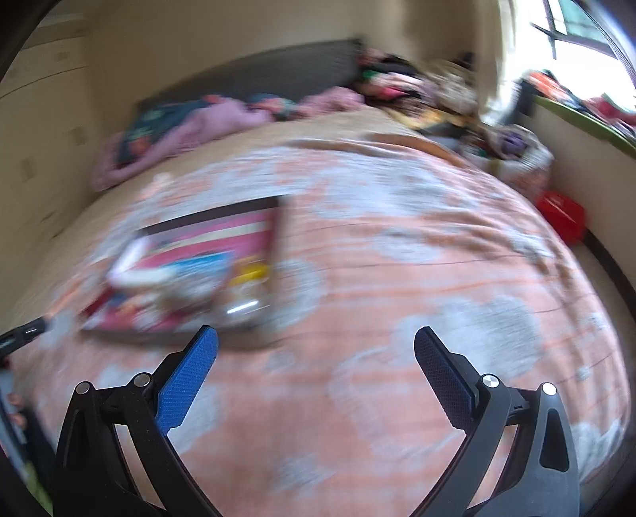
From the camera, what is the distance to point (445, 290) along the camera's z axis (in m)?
0.21

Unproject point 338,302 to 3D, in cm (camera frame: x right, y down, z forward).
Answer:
(2.1, 3.9, 22.4)

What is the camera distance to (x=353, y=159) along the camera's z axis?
54.0 centimetres

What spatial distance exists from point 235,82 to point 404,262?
2.10m

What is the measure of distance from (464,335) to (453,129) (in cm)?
156.6

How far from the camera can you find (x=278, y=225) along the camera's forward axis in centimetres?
35.2

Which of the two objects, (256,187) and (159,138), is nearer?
(256,187)

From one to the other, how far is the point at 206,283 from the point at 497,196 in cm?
42.7

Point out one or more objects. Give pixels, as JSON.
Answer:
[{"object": "box", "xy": [199, 267]}]

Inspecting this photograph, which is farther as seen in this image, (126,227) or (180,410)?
(126,227)

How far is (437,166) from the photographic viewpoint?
427mm

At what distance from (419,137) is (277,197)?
0.44 meters

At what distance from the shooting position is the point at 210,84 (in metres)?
1.53

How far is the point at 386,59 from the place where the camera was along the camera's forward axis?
1.33m

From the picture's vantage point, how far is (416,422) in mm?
134

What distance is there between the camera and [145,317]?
0.24 meters

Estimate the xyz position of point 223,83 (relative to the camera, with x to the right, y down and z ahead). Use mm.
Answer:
(-776, -1487, 1536)

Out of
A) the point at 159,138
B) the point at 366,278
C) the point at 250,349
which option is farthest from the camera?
the point at 159,138
